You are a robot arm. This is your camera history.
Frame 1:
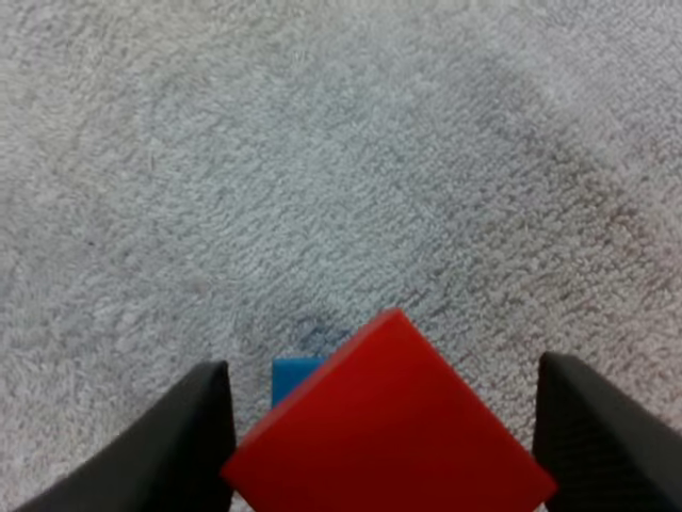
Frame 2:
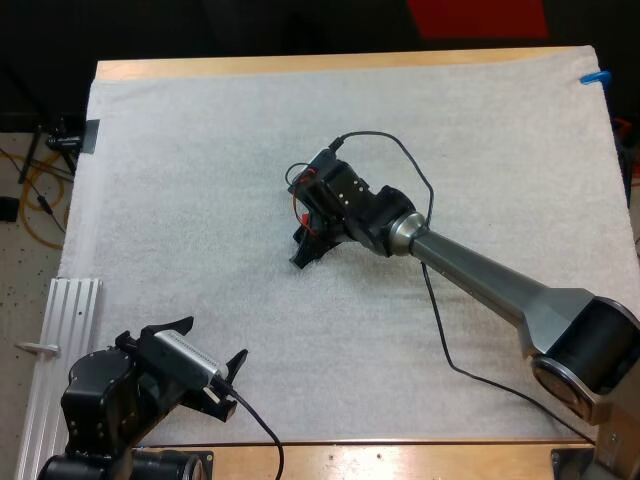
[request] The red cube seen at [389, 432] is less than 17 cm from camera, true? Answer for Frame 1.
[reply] Yes.
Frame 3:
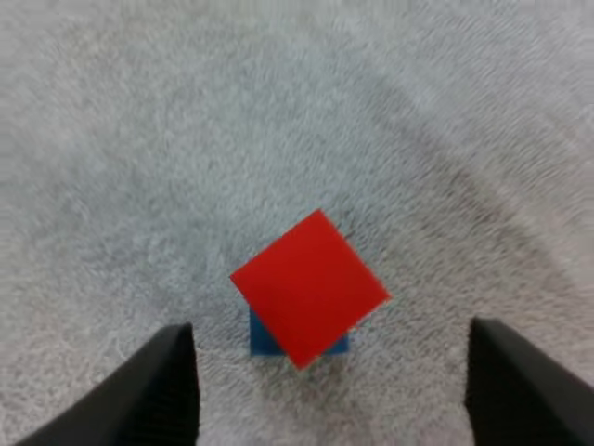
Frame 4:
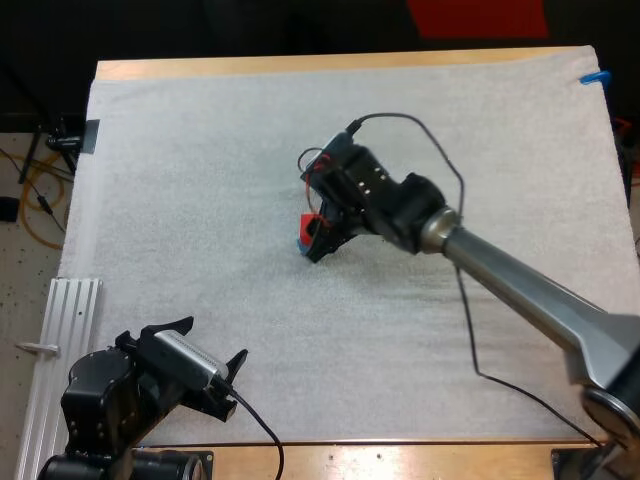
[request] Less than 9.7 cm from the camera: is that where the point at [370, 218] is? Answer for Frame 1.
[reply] No.
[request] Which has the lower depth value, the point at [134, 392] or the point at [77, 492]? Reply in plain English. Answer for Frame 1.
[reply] Should be the point at [77, 492].
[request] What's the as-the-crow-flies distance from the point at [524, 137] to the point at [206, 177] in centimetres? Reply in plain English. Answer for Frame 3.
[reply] 16.5 cm
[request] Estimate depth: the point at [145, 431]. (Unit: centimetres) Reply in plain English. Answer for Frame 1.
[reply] The depth is 9.2 cm.
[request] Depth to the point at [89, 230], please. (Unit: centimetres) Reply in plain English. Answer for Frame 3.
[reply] I'd say 27.6 cm.
